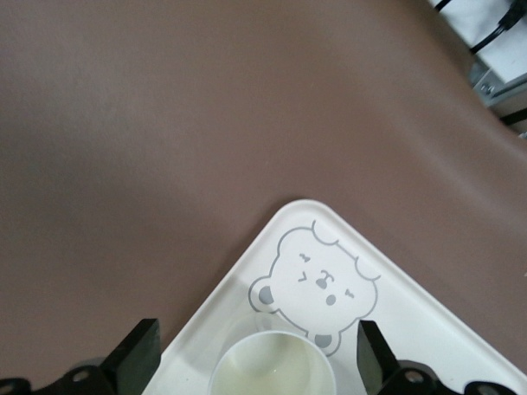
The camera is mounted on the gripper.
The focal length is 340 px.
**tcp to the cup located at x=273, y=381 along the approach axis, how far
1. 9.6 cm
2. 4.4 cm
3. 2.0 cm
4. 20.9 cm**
1. 9.6 cm

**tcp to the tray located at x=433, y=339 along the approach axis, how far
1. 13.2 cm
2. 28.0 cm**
1. 13.2 cm

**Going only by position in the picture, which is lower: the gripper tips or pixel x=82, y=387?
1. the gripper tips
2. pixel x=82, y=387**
2. pixel x=82, y=387

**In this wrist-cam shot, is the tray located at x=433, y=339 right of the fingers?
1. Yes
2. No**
1. Yes

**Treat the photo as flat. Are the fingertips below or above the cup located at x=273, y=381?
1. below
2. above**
2. above

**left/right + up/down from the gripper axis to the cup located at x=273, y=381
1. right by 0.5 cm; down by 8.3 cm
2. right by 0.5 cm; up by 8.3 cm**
1. right by 0.5 cm; down by 8.3 cm

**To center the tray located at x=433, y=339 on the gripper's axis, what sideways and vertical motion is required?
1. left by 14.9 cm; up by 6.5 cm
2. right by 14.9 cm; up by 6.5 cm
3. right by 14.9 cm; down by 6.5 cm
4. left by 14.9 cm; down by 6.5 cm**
3. right by 14.9 cm; down by 6.5 cm

